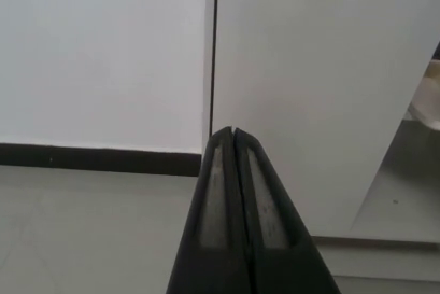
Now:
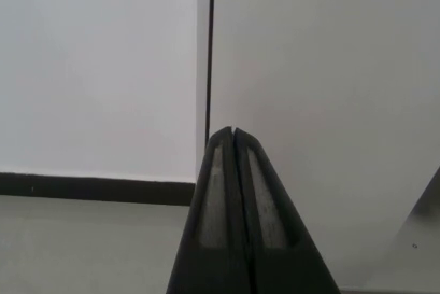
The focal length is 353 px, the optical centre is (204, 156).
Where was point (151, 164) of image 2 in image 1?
[159, 135]
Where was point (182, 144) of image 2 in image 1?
[188, 116]
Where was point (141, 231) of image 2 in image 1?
[150, 196]
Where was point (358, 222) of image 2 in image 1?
[341, 166]
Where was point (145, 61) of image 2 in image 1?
[157, 38]
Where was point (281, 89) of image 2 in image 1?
[273, 42]
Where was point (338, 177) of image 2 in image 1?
[322, 122]
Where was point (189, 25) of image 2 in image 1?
[196, 4]
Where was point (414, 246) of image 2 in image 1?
[395, 201]
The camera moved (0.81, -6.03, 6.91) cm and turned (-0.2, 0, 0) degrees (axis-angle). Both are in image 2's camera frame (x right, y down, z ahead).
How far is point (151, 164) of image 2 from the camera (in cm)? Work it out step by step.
In image 1: (159, 135)
Lens distortion: small
With the camera's turn undone = (159, 135) rotated by (0.2, 0, 0) degrees = (159, 134)
Shift in y = 134 - 164 = -30 px
Pixels from centre = 134 - 156 = -22 px
Depth = (focal length × move down - pixels from centre × move ahead) / shift = (353 × (-6.03) - (-22) × 6.91) / (-30) = (-2128.59 - (-152.02)) / (-30) = -1976.57 / (-30) = 65.9 cm
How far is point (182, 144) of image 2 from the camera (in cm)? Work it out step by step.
In image 1: (188, 116)
Lens distortion: small
With the camera's turn undone = (188, 116) rotated by (0.2, 0, 0) degrees = (188, 115)
Shift in y = 115 - 144 = -29 px
Pixels from centre = 115 - 156 = -41 px
Depth = (focal length × move down - pixels from centre × move ahead) / shift = (353 × (-6.03) - (-41) × 6.91) / (-29) = (-2128.59 - (-283.31)) / (-29) = -1845.28 / (-29) = 63.6 cm
